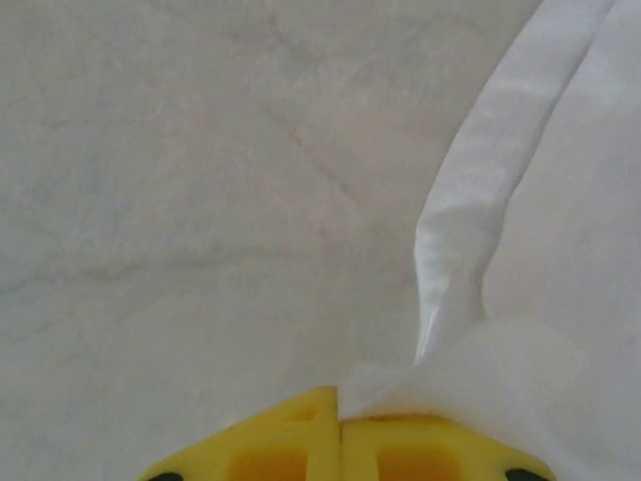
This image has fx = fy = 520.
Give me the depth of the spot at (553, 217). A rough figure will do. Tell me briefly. 15 cm from the camera.
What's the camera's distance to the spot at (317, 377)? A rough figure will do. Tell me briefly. Close to 16 cm.
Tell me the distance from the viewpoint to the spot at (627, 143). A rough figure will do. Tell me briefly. About 15 cm.
